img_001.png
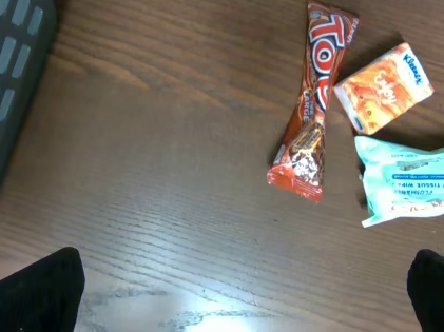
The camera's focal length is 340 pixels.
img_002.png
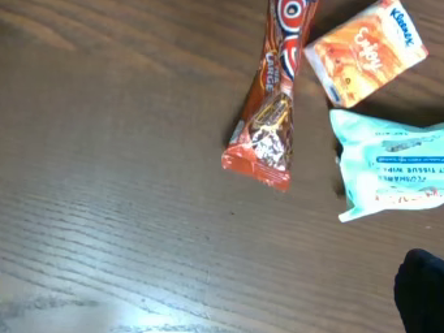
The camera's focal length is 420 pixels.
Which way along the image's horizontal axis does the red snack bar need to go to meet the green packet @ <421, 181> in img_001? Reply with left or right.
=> Right
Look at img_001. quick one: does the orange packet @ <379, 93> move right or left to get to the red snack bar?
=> Left
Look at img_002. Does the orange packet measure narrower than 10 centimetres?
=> Yes
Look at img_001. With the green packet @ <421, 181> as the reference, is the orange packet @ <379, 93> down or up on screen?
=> Up
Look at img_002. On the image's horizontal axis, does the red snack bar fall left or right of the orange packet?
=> Left
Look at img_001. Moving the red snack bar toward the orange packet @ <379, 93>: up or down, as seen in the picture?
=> Up
